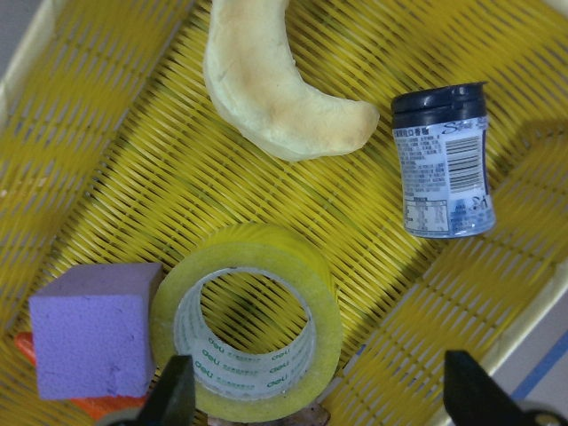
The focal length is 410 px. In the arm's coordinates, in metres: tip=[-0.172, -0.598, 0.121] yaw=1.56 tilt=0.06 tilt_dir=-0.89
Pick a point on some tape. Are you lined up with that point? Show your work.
Tape: at (262, 240)
Spot straight below the gripper: (314, 303)
Gap right in the image ≈ -0.028 m
Gap up in the image ≈ 0.033 m
Image right, in the arm's axes = (cos(yaw), sin(yaw)) = (cos(1.56), sin(1.56)) = (0.011, 1.000)
Image up, in the arm's axes = (-sin(yaw), cos(yaw)) = (-1.000, 0.011)
Move = gap right × image right + gap up × image up = -0.028 × (0.011, 1.000) + 0.033 × (-1.000, 0.011) = (-0.033, -0.028) m
Goal = tip + move = (-0.172, -0.598) + (-0.033, -0.028) = (-0.205, -0.626) m
Distance to move = √((-0.033)² + (-0.028)²) = 0.043 m
Lined up (within 0.02 m)? 0.043 ≥ 0.02, so no
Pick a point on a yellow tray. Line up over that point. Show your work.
Yellow tray: at (116, 132)
Spot straight below the gripper: (314, 303)
Gap right in the image ≈ -0.123 m
Gap up in the image ≈ 0.097 m
Image right, in the arm's axes = (cos(yaw), sin(yaw)) = (cos(1.56), sin(1.56)) = (0.011, 1.000)
Image up, in the arm's axes = (-sin(yaw), cos(yaw)) = (-1.000, 0.011)
Move = gap right × image right + gap up × image up = -0.123 × (0.011, 1.000) + 0.097 × (-1.000, 0.011) = (-0.098, -0.122) m
Goal = tip + move = (-0.172, -0.598) + (-0.098, -0.122) = (-0.270, -0.720) m
Distance to move = √((-0.098)² + (-0.122)²) = 0.156 m
Already lined up (within 0.02 m)? 0.156 ≥ 0.02, so no
